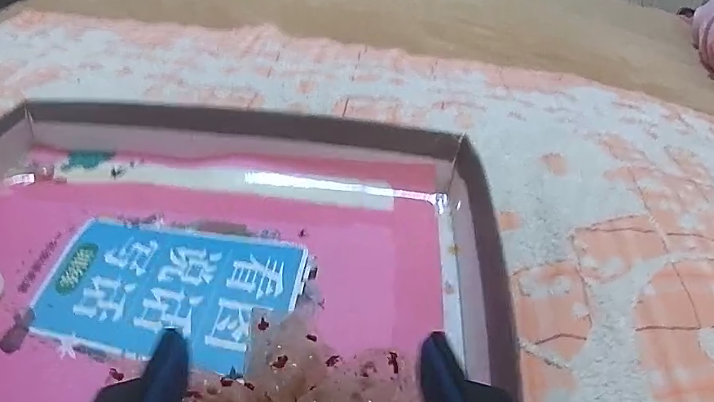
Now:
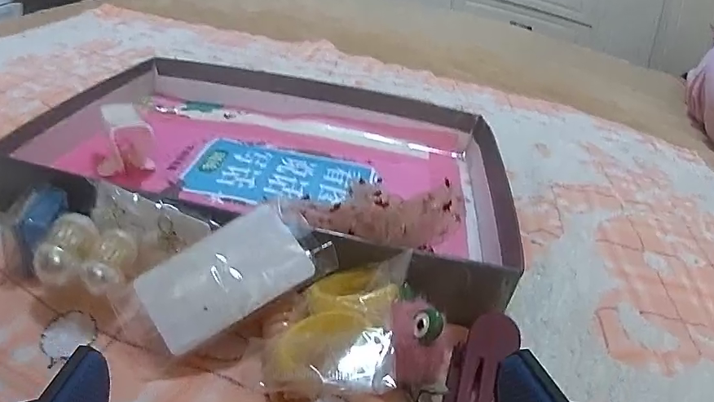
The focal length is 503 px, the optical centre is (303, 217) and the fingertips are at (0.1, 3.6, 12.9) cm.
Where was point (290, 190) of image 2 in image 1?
[172, 319]
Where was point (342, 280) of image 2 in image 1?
out of view
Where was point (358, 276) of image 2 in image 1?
out of view
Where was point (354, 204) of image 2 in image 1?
[252, 380]
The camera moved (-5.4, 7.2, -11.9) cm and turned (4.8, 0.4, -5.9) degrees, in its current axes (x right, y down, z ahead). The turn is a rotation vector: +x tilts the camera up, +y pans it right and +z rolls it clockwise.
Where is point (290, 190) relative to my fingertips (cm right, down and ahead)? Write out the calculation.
In image 1: (172, 319)
Lens distortion: small
Corrected for the turn = (172, 319) rotated by (-4.8, -0.4, 5.9) degrees = (153, 349)
Disparity in y = 349 - 190 = 159 px
Pixels from centre = 349 - 217 = 132 px
Depth = (focal length * move down - pixels from centre * move ahead) / disparity = (503 * 7.2 - 132 * (-11.9)) / 159 = (3621.6 - (-1570.8)) / 159 = 5192.4 / 159 = 32.7 cm
Right of the camera = (x - centre x) * depth / focal length = (290 - 303) * 32.7 / 503 = -0.8 cm
Down from the camera = (y - centre y) * depth / focal length = (190 - 217) * 32.7 / 503 = -1.8 cm
From the fingertips = (right, down, depth) - fingertips = (-0.8, -1.8, 32.7) - (0.1, 3.6, 12.9) = (-0.9, -5.4, 19.8) cm
Would closing now pinch that exact spot? no
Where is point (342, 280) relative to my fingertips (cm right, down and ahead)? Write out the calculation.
In image 1: out of view, so can't triangulate
Estimated depth ≈ 20.9 cm
Right of the camera = (x - centre x) * depth / focal length = (342 - 303) * 20.9 / 503 = 1.6 cm
Down from the camera = (y - centre y) * depth / focal length = (280 - 217) * 20.9 / 503 = 2.6 cm
From the fingertips = (right, down, depth) - fingertips = (1.6, 2.6, 20.9) - (0.1, 3.6, 12.9) = (1.5, -1.0, 8.0) cm
Would closing now pinch that exact spot? no
